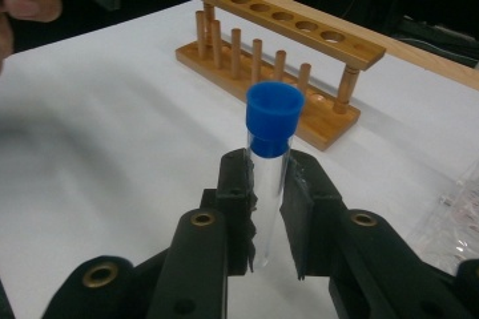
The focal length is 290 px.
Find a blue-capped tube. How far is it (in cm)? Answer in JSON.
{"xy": [276, 100], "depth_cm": 6.8}
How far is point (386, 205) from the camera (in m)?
0.246
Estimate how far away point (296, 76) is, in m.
0.377
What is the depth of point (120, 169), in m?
0.268
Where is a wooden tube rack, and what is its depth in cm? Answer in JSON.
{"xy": [234, 68], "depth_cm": 32.8}
